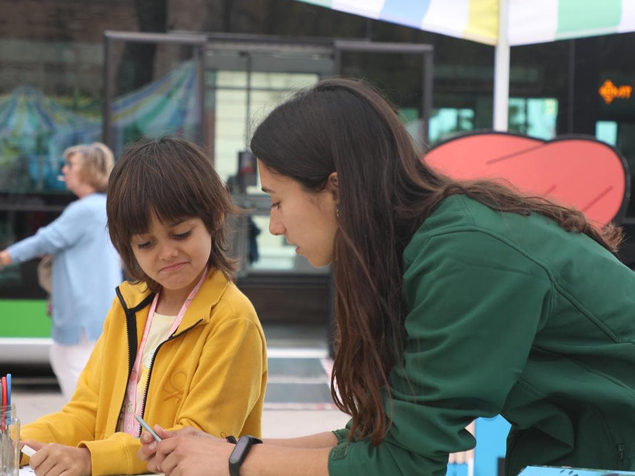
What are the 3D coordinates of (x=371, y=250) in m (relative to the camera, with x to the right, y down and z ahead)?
(0.08, 0.02, 1.75)

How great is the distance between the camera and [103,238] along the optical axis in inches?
225

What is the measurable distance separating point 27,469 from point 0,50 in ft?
20.0

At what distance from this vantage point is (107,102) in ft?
25.8

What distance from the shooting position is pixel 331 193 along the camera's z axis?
179cm

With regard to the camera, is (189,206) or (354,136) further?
(189,206)

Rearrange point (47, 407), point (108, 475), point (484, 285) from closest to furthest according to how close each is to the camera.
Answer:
point (484, 285), point (108, 475), point (47, 407)

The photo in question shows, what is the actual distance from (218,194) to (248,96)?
6.52m

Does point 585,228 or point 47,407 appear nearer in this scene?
point 585,228

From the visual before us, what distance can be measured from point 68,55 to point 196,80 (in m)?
0.87

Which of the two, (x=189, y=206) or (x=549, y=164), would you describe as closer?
(x=189, y=206)

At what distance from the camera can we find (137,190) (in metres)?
2.35

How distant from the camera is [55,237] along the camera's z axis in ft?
18.2

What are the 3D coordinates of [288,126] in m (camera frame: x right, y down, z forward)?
(-0.04, -0.17, 1.80)

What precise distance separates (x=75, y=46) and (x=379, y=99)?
20.8 feet

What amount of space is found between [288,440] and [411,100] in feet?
20.8

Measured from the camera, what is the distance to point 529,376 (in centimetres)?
171

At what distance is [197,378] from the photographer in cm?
225

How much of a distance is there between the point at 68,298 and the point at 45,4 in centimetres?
304

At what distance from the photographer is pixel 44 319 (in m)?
7.91

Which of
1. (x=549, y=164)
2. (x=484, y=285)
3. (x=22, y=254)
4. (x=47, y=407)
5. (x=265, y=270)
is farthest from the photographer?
(x=265, y=270)

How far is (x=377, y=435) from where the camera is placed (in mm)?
1708

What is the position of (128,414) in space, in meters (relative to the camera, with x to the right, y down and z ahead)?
(-0.38, 0.35, 2.33)
